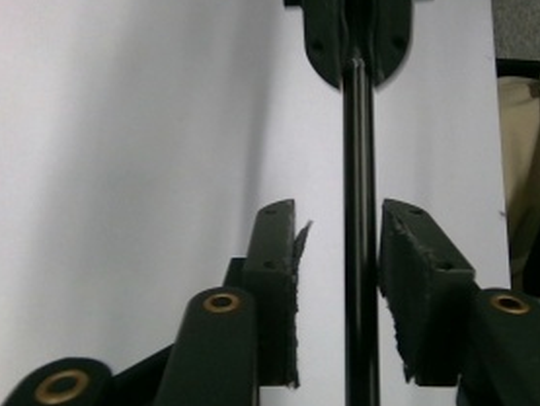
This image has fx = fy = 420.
the rod depth value = 9 cm
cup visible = no
